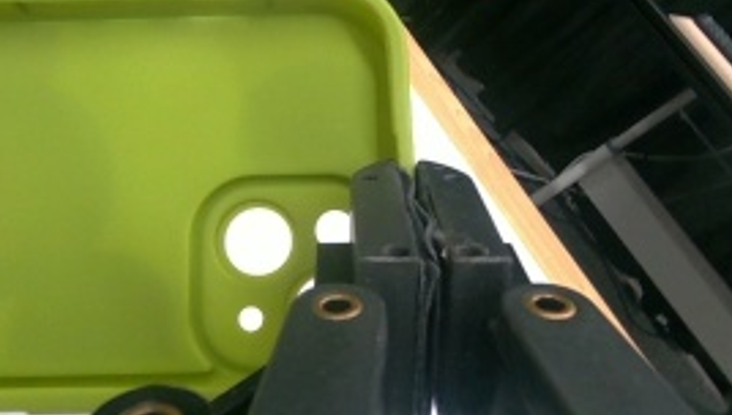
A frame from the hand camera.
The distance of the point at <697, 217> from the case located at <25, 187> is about 200.0 cm.
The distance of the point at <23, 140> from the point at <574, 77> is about 211.5 cm.
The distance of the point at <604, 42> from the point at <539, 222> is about 164.2 cm.
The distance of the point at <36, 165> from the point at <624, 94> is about 207.8 cm.
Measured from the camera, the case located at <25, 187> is 9.8 cm away.
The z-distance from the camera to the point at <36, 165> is 9.9 cm.
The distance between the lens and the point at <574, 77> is 201.9 cm.
